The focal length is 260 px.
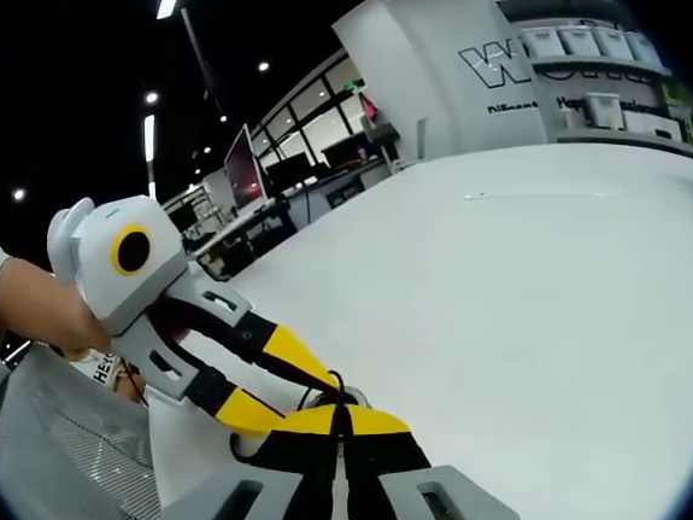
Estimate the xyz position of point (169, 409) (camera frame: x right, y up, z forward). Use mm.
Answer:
(-204, -167, 202)

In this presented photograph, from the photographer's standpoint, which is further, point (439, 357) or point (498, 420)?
point (439, 357)

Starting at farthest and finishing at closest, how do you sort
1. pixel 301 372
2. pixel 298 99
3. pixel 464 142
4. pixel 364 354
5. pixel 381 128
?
pixel 298 99 → pixel 381 128 → pixel 464 142 → pixel 364 354 → pixel 301 372

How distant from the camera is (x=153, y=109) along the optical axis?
1.869 m

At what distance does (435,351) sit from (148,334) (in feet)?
0.619

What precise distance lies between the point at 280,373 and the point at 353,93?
3.679 metres

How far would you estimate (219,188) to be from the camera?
14.531ft

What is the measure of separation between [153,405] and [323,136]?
13.225ft

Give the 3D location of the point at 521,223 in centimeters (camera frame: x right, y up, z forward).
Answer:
(21.5, 4.9, 26.0)

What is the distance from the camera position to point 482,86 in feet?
5.383

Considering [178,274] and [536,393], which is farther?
[178,274]

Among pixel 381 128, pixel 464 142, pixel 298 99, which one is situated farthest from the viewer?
pixel 298 99

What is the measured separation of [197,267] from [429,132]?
7.504ft

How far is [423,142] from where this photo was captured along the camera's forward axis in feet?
6.720

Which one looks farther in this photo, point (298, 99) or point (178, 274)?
point (298, 99)

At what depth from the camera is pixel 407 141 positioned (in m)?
2.176

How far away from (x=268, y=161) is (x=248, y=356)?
5.111 meters

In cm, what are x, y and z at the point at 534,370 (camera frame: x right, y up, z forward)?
(11.1, -6.2, 10.9)

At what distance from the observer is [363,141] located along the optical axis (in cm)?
275.3

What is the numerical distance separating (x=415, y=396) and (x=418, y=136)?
237.9cm

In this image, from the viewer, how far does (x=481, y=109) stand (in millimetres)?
1749

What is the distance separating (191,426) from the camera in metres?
0.170

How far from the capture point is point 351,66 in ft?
8.902
